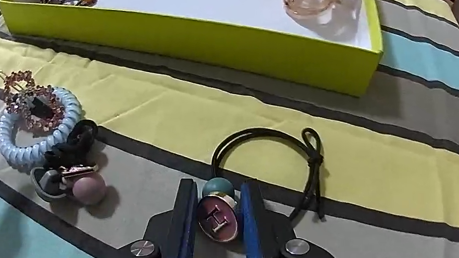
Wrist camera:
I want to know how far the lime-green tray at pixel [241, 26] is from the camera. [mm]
148 millimeters.
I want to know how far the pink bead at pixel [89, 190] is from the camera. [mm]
118 millimeters.
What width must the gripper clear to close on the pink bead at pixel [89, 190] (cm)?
1.3 centimeters.
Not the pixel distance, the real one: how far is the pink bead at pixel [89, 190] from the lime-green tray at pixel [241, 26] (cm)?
10.5 centimeters.
